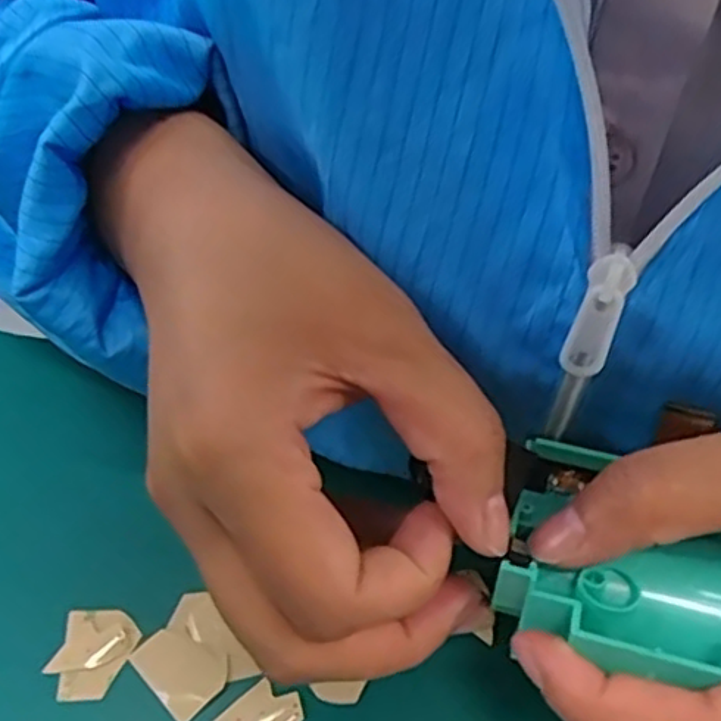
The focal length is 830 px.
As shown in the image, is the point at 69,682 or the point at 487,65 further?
the point at 69,682

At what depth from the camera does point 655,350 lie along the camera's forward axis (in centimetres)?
20.3

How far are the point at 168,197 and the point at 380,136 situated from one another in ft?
0.19

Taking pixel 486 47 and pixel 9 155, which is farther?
pixel 9 155

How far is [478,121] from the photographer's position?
7.89 inches

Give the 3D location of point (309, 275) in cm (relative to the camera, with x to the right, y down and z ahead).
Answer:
(-1.2, -1.9, 19.3)

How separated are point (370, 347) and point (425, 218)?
3.9 cm

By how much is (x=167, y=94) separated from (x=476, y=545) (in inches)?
5.75

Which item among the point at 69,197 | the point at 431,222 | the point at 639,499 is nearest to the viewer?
the point at 639,499

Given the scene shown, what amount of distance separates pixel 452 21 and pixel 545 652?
0.15 metres

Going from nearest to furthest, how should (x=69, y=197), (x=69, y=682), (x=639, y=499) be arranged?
(x=639, y=499), (x=69, y=197), (x=69, y=682)

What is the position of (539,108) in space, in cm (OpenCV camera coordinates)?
(4.1, -5.7, 19.3)

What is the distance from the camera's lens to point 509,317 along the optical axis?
0.696ft

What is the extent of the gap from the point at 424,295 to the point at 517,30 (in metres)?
0.06

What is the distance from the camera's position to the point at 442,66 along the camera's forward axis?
0.654ft

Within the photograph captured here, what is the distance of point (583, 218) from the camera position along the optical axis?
0.632 feet

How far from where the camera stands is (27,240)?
23.0 cm

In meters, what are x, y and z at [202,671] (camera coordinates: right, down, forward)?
(-0.050, 0.100, 0.257)

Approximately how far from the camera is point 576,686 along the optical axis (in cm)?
17.8

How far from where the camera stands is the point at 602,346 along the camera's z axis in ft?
0.66

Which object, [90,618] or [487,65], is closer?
[487,65]

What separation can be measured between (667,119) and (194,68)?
125 millimetres

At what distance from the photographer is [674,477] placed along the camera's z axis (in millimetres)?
185
